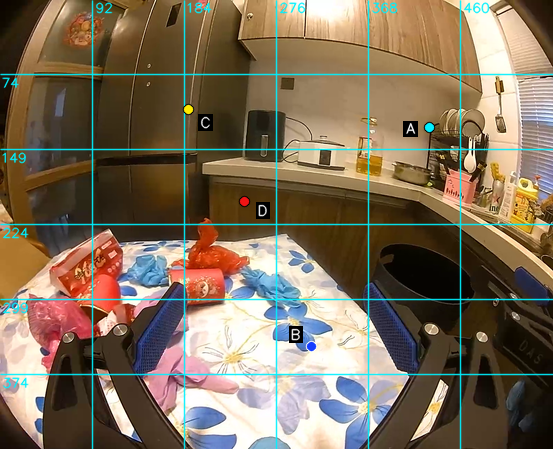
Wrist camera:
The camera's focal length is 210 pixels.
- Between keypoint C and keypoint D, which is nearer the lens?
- keypoint C
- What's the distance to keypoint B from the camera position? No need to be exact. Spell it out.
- ten inches
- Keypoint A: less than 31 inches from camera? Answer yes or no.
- no
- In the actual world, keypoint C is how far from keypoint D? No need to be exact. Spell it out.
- nineteen inches
